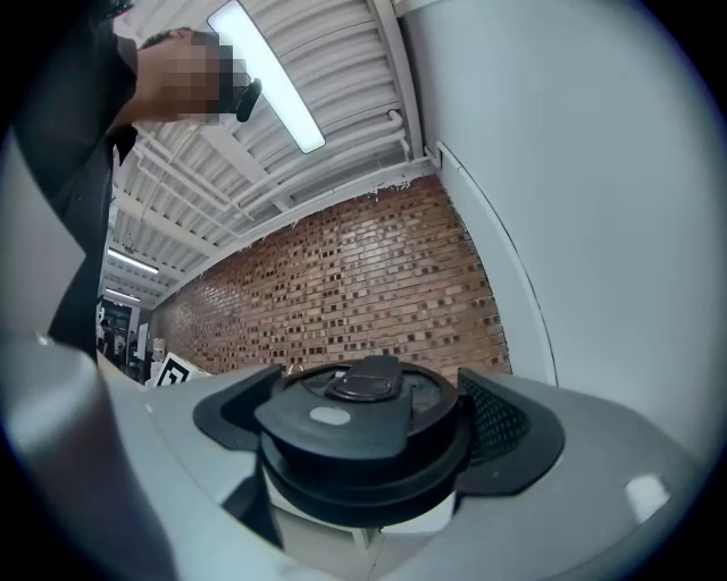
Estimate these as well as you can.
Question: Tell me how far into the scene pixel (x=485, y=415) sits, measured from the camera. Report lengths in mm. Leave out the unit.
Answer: 67

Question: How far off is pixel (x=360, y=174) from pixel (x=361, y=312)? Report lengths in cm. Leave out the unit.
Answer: 162.1

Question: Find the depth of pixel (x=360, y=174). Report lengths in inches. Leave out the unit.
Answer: 71.4

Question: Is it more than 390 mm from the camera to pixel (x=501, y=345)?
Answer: Yes

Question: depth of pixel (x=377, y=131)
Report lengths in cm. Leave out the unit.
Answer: 113.6

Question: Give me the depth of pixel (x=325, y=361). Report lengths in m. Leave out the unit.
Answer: 1.161

